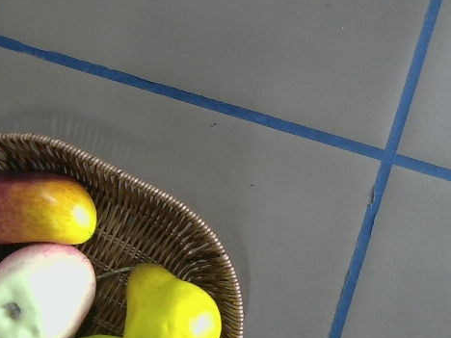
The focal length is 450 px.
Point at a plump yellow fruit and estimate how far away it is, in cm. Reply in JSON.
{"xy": [172, 316], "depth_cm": 32.7}
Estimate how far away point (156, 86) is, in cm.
40.8
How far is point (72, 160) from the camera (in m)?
0.372
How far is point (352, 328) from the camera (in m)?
0.395
